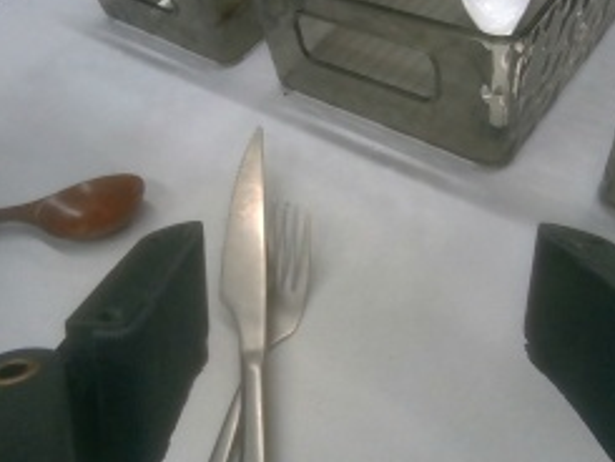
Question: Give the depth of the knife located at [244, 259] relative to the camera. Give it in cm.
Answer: 24.6cm

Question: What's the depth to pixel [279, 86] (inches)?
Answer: 13.2in

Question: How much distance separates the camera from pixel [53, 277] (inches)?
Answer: 11.3in

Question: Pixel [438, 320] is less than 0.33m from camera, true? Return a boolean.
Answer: true

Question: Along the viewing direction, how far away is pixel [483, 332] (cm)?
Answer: 22.0cm

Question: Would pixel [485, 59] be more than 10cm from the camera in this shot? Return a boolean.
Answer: true

